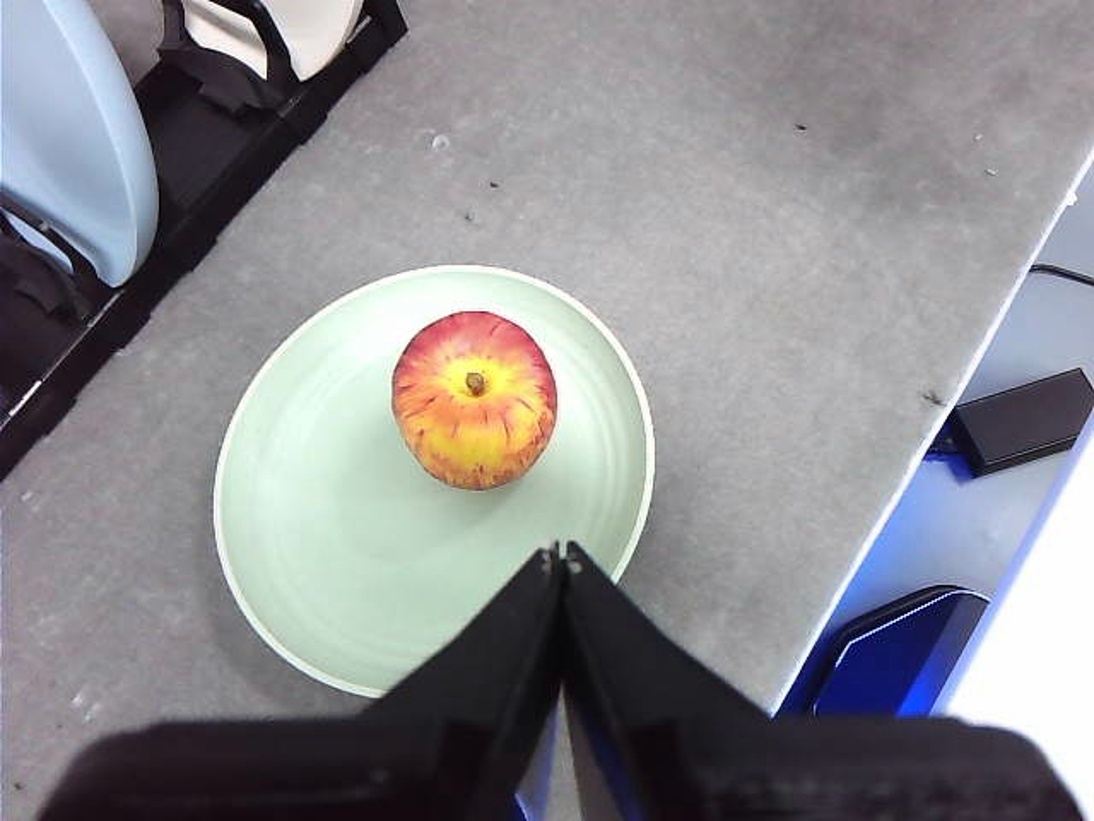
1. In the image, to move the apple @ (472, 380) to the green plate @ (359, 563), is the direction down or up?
Down.
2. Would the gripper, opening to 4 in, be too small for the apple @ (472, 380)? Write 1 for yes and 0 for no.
0
